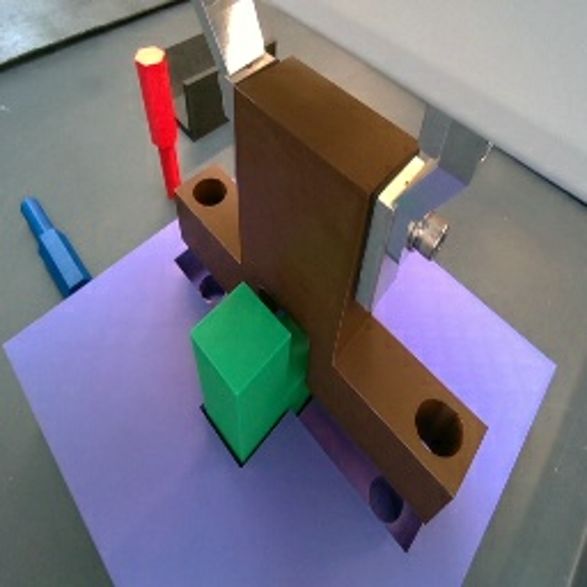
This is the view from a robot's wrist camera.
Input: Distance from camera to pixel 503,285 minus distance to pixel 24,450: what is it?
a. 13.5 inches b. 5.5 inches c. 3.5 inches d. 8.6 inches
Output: c
